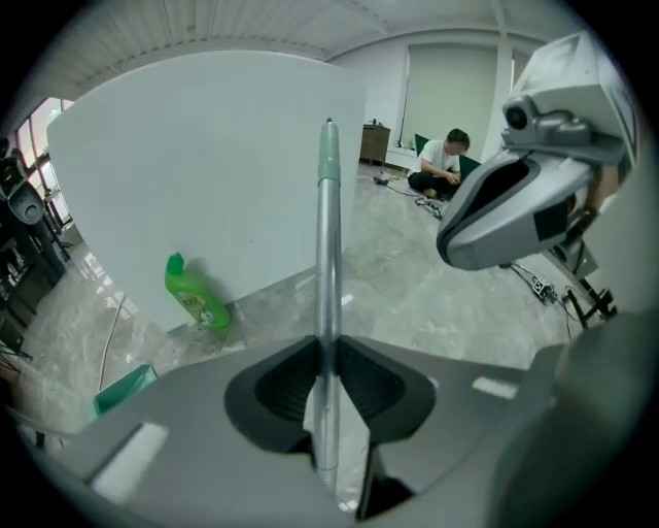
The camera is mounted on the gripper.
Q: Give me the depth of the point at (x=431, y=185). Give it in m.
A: Roughly 1.334 metres from the viewpoint.
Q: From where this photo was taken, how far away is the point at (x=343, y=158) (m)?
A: Depth: 0.385 metres.
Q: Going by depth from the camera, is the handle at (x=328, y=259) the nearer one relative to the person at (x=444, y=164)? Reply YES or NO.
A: YES
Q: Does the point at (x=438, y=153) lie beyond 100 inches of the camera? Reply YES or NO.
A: NO
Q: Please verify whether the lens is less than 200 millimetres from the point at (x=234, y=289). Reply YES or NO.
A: NO
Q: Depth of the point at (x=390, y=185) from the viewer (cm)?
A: 154.8 centimetres or so.
